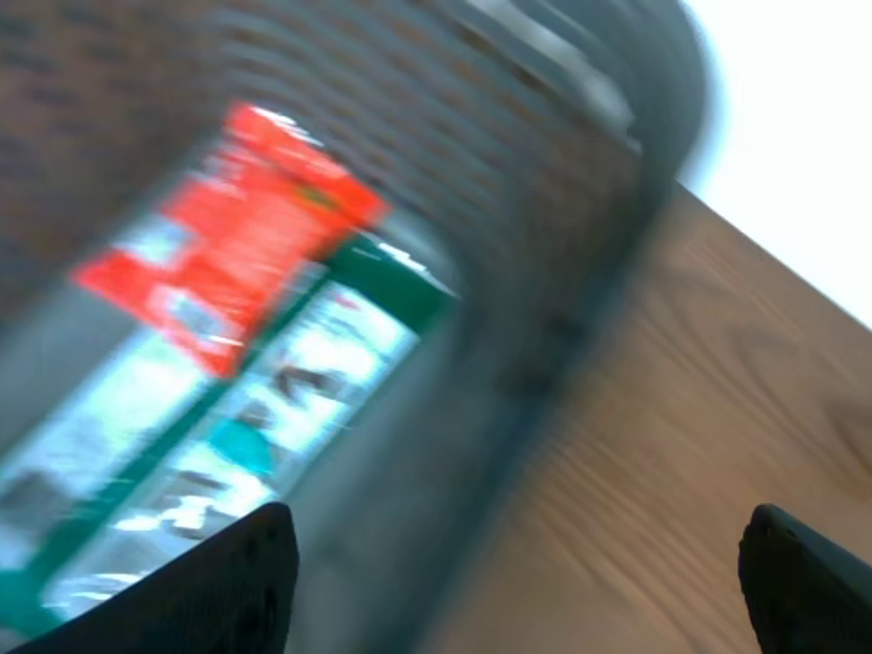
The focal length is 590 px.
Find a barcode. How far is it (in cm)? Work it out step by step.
Location: (28, 507)
Opposite edges: (6, 483), (51, 525)
Size in pixels = √((51 - 6)² + (525 - 483)²) = 62 px
Physical size ≈ 3.4 cm
Depth = focal length × physical size / size in pixels = 590 × 3.4 / 62 = 32.4 cm
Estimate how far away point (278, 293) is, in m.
0.389
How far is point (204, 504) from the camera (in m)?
0.346
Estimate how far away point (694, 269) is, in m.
0.538
